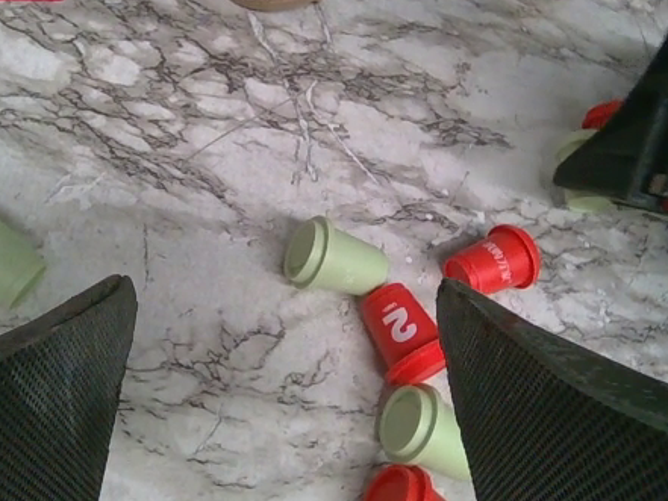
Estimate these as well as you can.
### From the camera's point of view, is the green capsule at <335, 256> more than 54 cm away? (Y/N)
N

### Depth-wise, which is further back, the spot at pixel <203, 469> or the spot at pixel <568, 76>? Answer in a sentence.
Of the spot at pixel <203, 469> and the spot at pixel <568, 76>, the one farther from the camera is the spot at pixel <568, 76>.

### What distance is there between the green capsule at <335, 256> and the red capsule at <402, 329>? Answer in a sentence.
distance from the green capsule at <335, 256> to the red capsule at <402, 329> is roughly 4.4 cm

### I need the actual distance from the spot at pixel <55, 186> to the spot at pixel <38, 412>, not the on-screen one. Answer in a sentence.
The vector from the spot at pixel <55, 186> to the spot at pixel <38, 412> has a length of 20.2 cm.

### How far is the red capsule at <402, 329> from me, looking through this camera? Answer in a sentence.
The z-distance from the camera to the red capsule at <402, 329> is 27.1 cm.

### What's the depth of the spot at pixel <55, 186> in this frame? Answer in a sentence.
The distance from the camera to the spot at pixel <55, 186> is 26.6 cm.

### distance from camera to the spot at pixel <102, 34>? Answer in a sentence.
The camera depth at the spot at pixel <102, 34> is 31.5 cm.

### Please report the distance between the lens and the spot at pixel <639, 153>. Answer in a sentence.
By my estimate, the spot at pixel <639, 153> is 28.9 cm from the camera.

